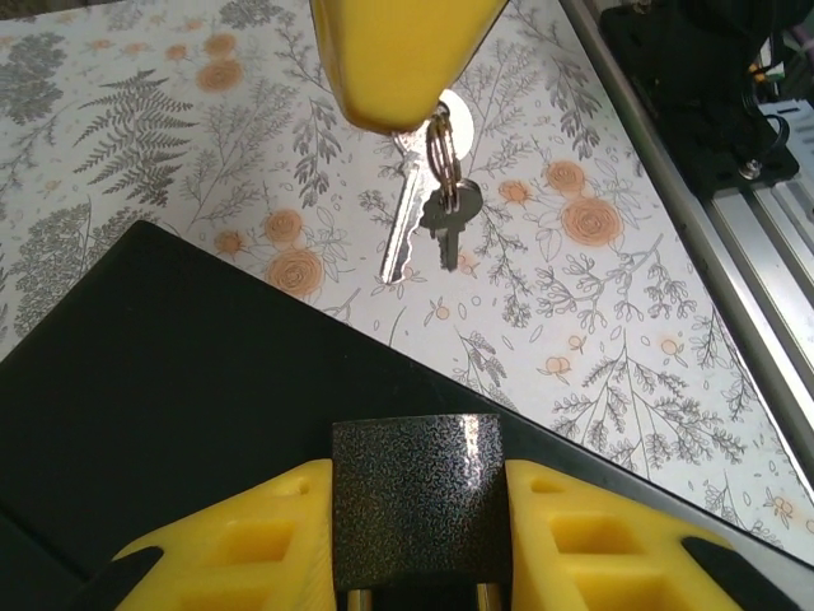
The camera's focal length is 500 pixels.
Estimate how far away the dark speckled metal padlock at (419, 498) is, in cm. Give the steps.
Actual span ≈ 2.7 cm
Opposite edges: (416, 417), (423, 585)
Apparent span = √((423 − 416)² + (585 − 417)²) = 168 px
Distance from the camera = focal length × actual span ÷ apparent span = 500 × 2.7 ÷ 168 = 8.0 cm
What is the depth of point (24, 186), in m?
0.38
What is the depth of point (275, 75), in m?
0.42
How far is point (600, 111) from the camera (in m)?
0.38
